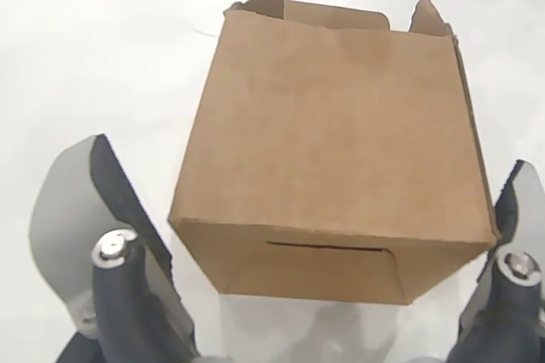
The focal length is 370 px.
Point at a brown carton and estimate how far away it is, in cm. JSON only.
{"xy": [334, 167], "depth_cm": 9.4}
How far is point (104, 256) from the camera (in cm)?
7.7
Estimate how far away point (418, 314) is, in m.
0.15
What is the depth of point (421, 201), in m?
0.09
